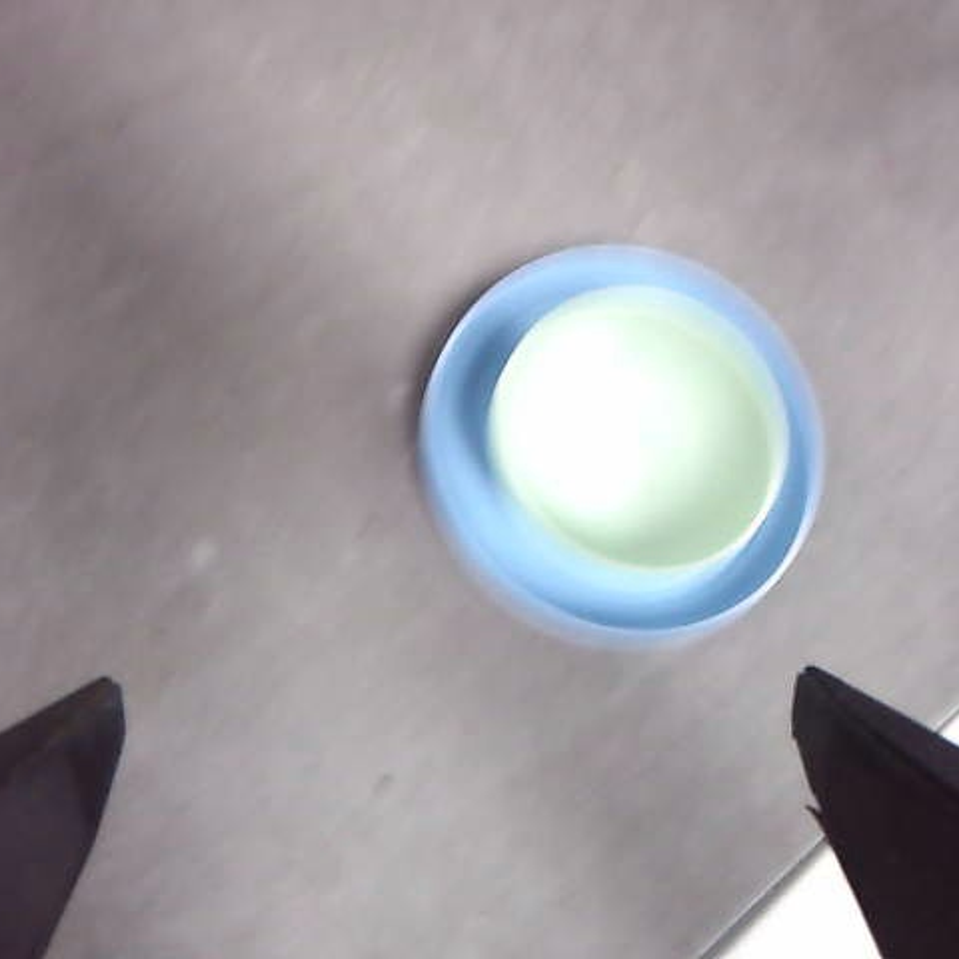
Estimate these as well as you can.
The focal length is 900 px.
Input: At which pixel can you see a plate, and how far away, in metres? Format: JSON
Output: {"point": [460, 482], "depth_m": 0.45}
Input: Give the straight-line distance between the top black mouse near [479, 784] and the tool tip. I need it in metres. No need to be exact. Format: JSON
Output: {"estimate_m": null}
Input: my fingertips and the bowl near [638, 426], less than 0.16 m apart? Format: JSON
Output: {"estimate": false}
